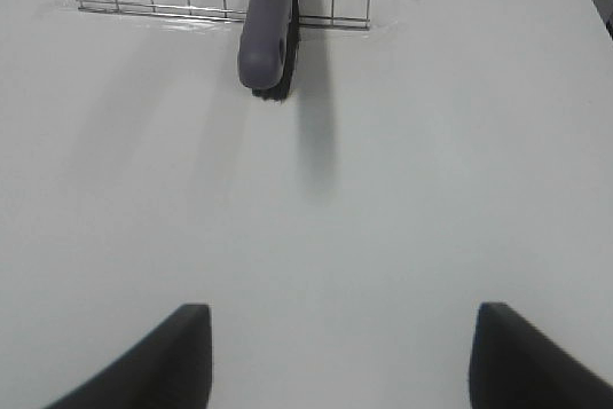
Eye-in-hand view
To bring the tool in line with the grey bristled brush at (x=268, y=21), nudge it left.
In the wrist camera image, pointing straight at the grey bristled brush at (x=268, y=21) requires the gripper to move up.
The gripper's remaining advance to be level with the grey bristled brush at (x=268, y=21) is 29.5 cm.
